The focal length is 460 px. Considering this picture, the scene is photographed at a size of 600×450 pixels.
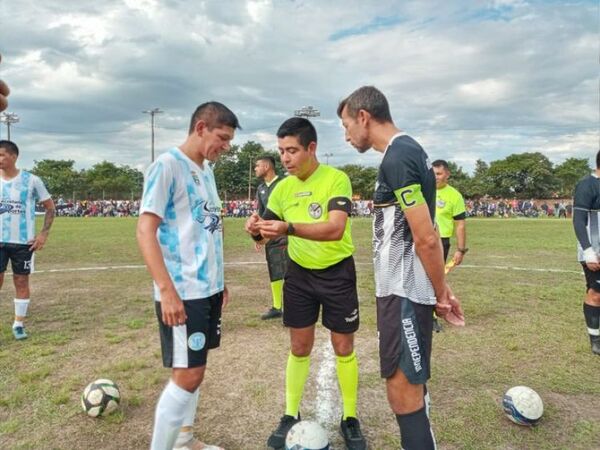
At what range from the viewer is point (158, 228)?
3.12 meters

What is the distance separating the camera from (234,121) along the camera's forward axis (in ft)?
11.0

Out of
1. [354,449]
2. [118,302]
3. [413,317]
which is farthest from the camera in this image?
[118,302]

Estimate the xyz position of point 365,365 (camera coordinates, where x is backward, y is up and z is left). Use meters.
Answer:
(-5.52, -1.69, -0.79)

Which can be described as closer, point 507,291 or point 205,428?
point 205,428

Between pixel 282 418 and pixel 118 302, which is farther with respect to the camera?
pixel 118 302

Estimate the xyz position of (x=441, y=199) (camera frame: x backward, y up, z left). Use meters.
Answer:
(-7.46, 0.41, -2.30)

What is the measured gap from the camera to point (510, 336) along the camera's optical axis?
6680 mm

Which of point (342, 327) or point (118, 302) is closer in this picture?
point (342, 327)

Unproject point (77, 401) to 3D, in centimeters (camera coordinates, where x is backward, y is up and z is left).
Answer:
(-451, -173, 218)

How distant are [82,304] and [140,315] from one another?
5.04 feet

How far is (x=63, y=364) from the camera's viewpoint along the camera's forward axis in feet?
18.0

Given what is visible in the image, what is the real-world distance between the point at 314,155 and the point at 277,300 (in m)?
4.34

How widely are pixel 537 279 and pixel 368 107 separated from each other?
1028 cm

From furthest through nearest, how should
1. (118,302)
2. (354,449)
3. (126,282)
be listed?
(126,282)
(118,302)
(354,449)

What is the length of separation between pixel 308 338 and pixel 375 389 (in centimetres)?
134

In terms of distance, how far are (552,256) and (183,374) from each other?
634 inches

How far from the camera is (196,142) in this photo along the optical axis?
10.9 ft

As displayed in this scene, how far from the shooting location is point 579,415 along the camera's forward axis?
4.28 meters

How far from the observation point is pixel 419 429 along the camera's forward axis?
2.80 metres

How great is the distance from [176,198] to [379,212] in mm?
1370

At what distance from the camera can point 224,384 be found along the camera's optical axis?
16.3 feet

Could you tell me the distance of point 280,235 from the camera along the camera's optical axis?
342cm
